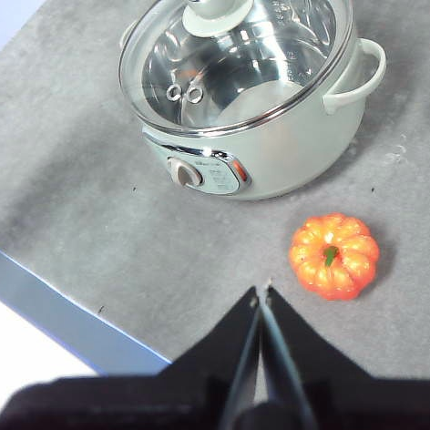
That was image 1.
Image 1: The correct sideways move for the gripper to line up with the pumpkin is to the right.
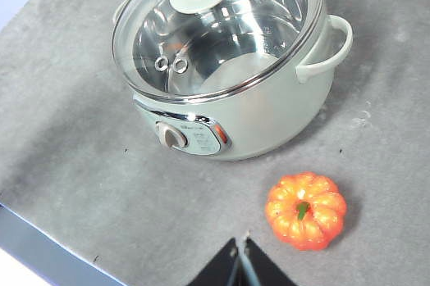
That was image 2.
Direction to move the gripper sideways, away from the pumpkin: left.
